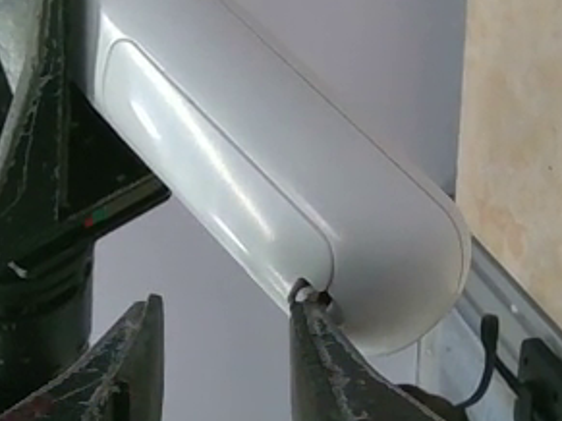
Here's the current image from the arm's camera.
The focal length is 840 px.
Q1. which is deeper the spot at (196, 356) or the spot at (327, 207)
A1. The spot at (196, 356).

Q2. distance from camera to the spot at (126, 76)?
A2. 15.6 cm.

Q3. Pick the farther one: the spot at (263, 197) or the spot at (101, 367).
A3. The spot at (263, 197).

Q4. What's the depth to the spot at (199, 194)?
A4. 15.7 cm.

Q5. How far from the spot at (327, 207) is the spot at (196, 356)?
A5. 62.3 cm.

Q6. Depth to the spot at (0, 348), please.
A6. 28.3 cm.

